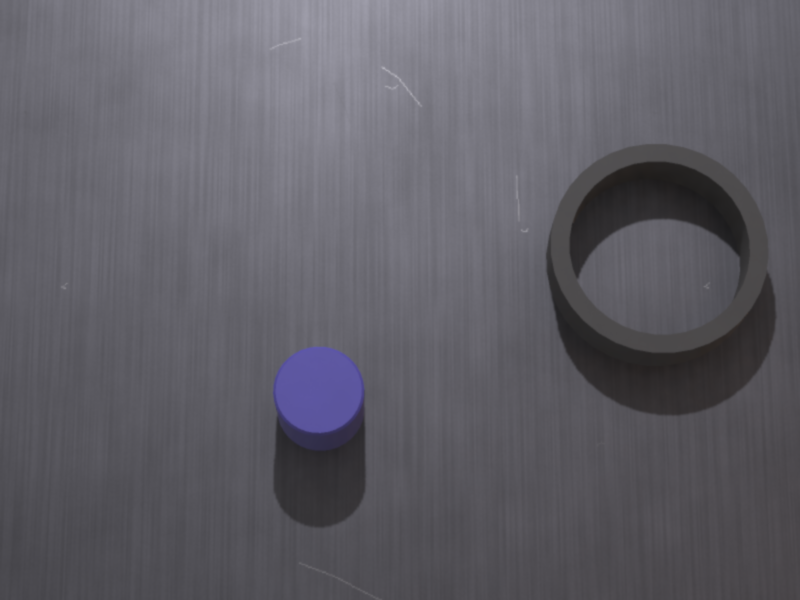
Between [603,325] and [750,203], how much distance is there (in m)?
0.083

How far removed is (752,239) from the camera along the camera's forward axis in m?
0.836

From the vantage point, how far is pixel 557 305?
2.792 ft

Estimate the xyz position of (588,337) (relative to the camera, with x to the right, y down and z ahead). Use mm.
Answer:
(80, 16, 841)

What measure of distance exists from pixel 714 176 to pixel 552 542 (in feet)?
0.555

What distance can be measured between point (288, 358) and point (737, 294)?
18.9 centimetres

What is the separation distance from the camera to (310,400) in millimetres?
806

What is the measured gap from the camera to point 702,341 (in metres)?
0.824

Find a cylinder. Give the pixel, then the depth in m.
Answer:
[319, 398], 0.806 m

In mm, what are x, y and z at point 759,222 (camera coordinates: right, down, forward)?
(152, -33, 838)

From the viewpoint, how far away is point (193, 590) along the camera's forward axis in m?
0.819

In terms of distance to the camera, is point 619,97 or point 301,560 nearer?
point 301,560

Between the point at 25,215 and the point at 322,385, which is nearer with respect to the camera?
the point at 322,385

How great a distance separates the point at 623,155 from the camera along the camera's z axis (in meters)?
0.845

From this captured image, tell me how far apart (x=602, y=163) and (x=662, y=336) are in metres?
0.079

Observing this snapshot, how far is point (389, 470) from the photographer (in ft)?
2.734

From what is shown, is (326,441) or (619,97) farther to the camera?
(619,97)

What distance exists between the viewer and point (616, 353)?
83.9 cm
